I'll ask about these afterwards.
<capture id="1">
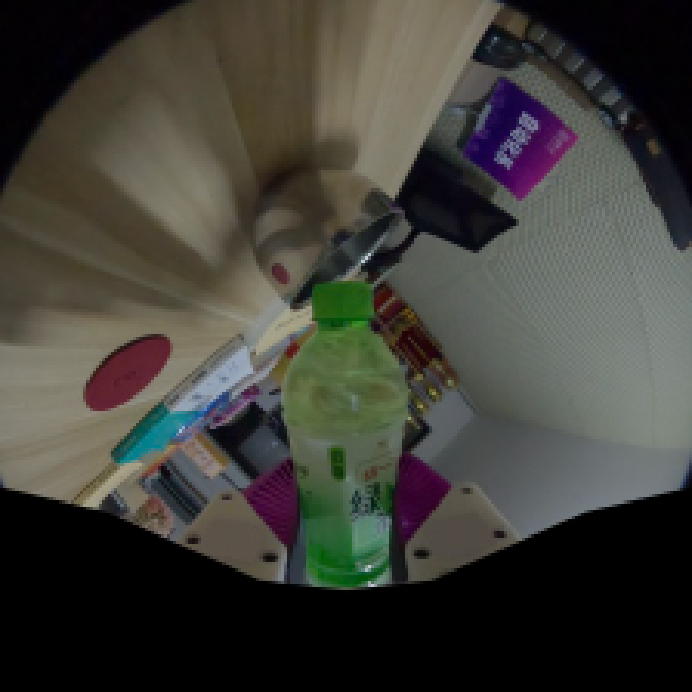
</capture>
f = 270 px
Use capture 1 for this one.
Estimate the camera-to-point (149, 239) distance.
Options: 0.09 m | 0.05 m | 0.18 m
0.09 m
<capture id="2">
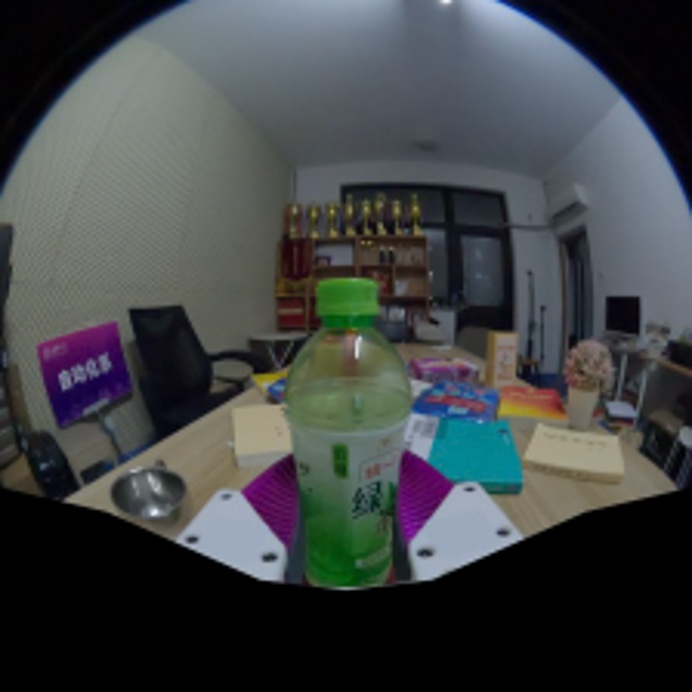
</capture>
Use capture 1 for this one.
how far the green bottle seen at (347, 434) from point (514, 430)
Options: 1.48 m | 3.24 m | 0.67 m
3.24 m
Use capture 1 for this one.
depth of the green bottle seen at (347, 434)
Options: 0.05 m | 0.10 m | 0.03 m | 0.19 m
0.10 m
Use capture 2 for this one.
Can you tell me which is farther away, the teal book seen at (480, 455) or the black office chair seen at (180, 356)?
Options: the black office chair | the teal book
the black office chair
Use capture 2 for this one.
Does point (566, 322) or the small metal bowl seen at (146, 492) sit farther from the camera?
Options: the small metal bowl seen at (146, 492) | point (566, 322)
point (566, 322)
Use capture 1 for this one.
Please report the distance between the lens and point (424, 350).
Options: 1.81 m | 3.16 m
3.16 m
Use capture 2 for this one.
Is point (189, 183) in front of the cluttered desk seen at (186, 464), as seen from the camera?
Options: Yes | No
No
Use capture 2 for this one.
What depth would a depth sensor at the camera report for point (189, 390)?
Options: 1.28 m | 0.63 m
1.28 m
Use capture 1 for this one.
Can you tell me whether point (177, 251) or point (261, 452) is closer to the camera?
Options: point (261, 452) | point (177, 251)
point (177, 251)
